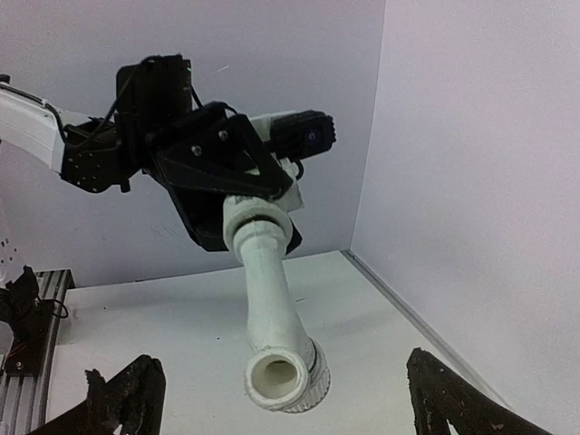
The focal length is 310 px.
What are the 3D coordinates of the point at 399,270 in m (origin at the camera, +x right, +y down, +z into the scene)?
(0.275, 0.125, 0.702)

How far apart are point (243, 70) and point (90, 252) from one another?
0.52 meters

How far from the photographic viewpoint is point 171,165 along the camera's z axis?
0.18m

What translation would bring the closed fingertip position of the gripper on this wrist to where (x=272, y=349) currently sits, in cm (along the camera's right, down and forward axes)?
(-0.6, -0.5, 0.9)

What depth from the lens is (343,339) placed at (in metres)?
0.56

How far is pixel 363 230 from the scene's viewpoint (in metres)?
0.83

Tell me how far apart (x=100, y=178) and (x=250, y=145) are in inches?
7.40

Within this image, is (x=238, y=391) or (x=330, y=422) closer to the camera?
(x=330, y=422)

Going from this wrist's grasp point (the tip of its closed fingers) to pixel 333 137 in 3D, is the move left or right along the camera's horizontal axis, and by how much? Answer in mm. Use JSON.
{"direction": "right", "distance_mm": 41}

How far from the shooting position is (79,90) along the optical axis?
47.1 centimetres

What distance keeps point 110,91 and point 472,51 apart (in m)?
0.68

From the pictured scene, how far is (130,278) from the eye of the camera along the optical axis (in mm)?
677

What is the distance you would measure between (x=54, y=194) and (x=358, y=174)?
0.73 m

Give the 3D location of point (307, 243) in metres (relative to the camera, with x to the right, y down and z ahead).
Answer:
(0.065, 0.067, 0.830)

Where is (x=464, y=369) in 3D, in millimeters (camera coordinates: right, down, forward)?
(347, 290, 482)

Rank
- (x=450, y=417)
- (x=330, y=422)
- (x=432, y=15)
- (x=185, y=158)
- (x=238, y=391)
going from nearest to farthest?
(x=450, y=417) → (x=185, y=158) → (x=330, y=422) → (x=238, y=391) → (x=432, y=15)

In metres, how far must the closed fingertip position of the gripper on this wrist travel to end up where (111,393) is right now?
0.06

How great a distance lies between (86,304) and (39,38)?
548 mm

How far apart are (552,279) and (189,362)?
1.998ft

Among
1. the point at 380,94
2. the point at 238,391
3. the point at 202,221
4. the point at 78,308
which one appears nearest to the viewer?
the point at 202,221

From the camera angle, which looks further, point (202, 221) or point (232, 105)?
point (232, 105)

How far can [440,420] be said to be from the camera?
0.07 m

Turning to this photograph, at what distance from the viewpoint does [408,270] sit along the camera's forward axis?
673mm

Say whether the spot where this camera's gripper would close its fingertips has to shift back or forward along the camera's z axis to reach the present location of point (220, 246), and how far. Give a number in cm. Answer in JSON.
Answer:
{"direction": "forward", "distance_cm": 12.3}

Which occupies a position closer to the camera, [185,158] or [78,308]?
[185,158]

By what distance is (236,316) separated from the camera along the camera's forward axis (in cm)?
59.6

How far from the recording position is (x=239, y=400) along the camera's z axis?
423mm
